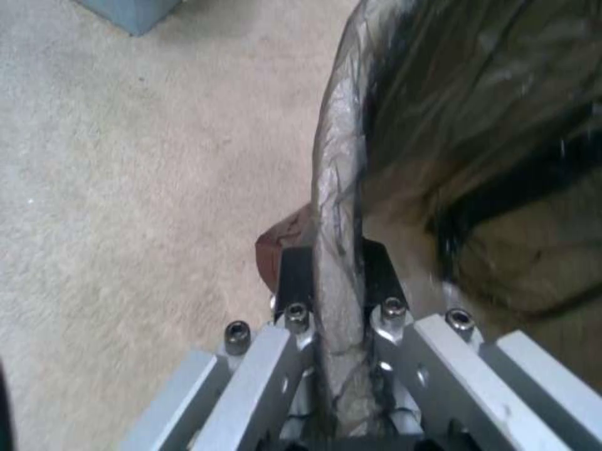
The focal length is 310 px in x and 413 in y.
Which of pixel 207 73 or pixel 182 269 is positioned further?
pixel 207 73

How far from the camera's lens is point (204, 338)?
233 millimetres

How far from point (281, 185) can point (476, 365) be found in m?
0.239

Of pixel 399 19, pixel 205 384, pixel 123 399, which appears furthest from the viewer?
pixel 123 399

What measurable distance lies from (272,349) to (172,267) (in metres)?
0.174

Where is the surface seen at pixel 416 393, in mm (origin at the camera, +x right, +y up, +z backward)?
(34, -36, -90)

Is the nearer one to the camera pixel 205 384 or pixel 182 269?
pixel 205 384

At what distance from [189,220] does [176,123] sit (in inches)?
2.84

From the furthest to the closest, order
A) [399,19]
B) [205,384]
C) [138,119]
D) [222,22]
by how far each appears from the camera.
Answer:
[222,22] > [138,119] > [399,19] > [205,384]

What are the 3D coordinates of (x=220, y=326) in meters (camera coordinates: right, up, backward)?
(-0.062, -0.057, -0.240)

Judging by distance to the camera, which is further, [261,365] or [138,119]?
[138,119]

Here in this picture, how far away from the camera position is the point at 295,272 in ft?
0.405

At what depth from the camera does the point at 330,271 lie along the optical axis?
103 mm

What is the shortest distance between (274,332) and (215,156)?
0.703 ft

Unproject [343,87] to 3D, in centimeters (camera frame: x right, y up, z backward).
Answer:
(1.6, 3.9, -11.1)

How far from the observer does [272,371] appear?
84 millimetres

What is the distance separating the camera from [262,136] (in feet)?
1.014

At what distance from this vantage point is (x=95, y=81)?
25.5 cm

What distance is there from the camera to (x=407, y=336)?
3.60 inches

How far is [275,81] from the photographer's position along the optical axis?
0.336m

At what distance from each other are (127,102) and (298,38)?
0.656 ft

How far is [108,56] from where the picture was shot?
0.265 metres

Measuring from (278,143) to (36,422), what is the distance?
0.254 meters
